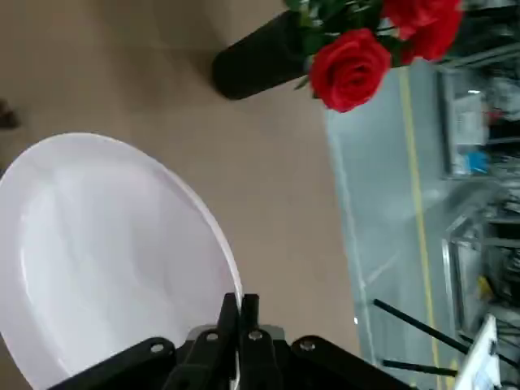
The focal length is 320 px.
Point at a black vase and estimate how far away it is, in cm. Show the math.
Location: (264, 60)
Opposite edges: (250, 34), (270, 87)
Apparent size = sqrt((270 - 250)^2 + (87 - 34)^2) = 57 px
Real size: about 9.0 cm
Depth = focal length * real size / apparent size = 320 * 9.0 / 57 = 50.5 cm
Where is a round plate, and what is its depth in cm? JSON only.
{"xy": [116, 257], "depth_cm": 18.6}
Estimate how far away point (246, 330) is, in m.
0.12
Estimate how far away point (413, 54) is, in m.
0.39
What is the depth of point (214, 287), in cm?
16.5
